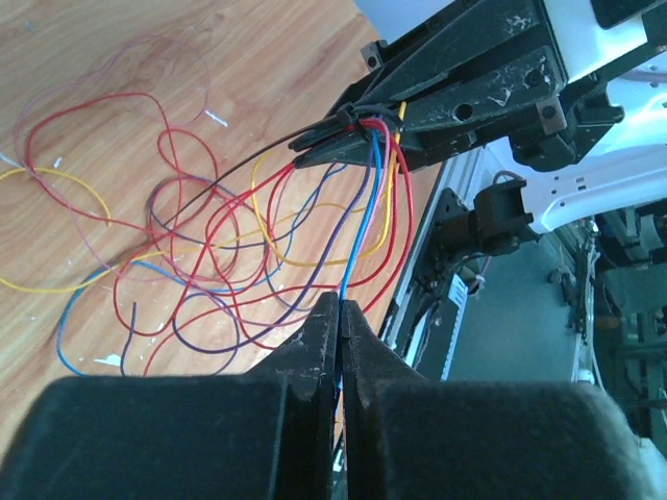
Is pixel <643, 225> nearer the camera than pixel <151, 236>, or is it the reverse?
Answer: pixel <151, 236>
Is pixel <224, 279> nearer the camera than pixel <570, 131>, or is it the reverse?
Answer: pixel <570, 131>
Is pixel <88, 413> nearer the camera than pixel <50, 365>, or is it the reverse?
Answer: pixel <88, 413>
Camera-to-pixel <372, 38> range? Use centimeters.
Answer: 65.7
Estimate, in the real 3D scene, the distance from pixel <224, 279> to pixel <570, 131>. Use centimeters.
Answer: 31.2
